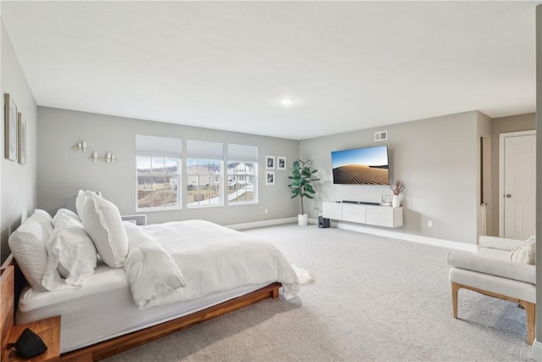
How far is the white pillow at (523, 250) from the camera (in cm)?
223.9
